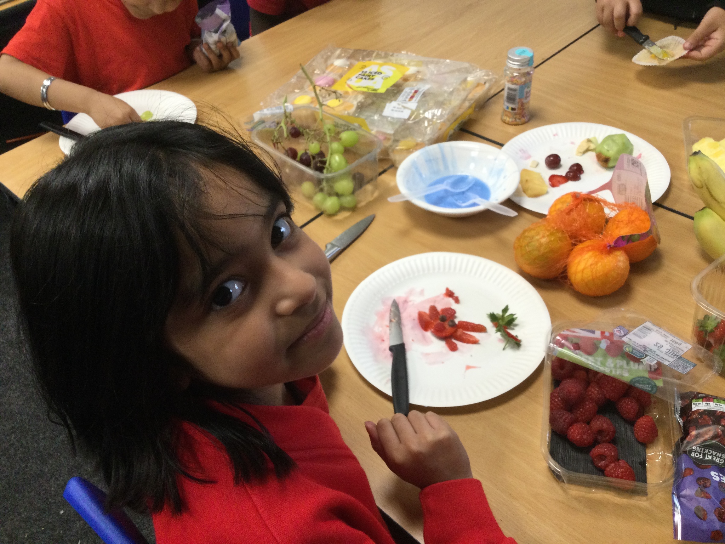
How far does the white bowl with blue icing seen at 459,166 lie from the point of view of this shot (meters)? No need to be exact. Close to 0.95 m.
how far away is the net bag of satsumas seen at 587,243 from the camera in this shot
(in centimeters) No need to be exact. Its depth is about 76 cm.
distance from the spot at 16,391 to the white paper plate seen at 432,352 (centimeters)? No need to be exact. Close to 96 cm.
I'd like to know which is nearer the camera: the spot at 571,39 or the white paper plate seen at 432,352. Should be the white paper plate seen at 432,352.
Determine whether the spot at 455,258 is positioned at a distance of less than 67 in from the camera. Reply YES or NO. YES
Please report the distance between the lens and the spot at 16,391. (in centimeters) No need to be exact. It's roughly 134 cm from the lens.
